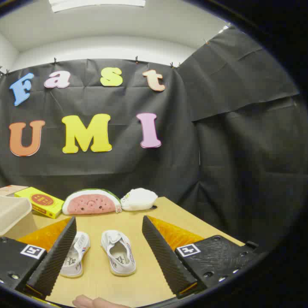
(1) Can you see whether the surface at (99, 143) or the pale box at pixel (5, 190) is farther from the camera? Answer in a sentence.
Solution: Comparing the pale box at pixel (5, 190) and the surface at (99, 143), the more distant object is the surface at (99, 143).
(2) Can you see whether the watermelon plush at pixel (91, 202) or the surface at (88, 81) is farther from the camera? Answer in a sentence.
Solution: Comparing the surface at (88, 81) and the watermelon plush at pixel (91, 202), the more distant object is the surface at (88, 81).
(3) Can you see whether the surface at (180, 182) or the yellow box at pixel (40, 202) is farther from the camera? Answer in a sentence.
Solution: Comparing the yellow box at pixel (40, 202) and the surface at (180, 182), the more distant object is the surface at (180, 182).
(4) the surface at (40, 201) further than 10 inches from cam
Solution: yes
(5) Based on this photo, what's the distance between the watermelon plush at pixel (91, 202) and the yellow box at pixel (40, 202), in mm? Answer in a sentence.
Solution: The Euclidean distance from the watermelon plush at pixel (91, 202) to the yellow box at pixel (40, 202) measures 273 millimetres.
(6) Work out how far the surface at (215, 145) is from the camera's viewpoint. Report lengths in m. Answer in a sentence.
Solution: In this image, the depth of the surface at (215, 145) is roughly 0.971 metres.
